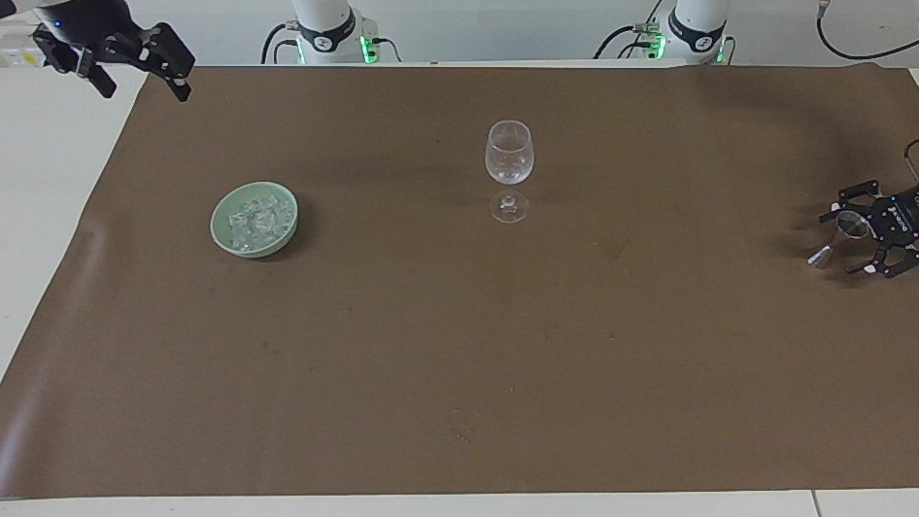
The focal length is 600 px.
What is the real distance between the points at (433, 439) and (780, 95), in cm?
92.5
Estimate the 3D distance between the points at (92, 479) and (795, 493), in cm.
92.4
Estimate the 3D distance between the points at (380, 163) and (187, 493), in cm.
57.3
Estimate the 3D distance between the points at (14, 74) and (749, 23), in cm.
197.2
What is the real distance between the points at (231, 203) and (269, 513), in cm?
47.6
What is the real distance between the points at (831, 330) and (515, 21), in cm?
135.2
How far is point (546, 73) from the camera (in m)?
1.24
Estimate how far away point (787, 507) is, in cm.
77.7
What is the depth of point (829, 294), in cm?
95.5
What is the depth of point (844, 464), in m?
0.81
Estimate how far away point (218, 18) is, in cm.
185.8
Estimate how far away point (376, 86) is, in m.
1.21
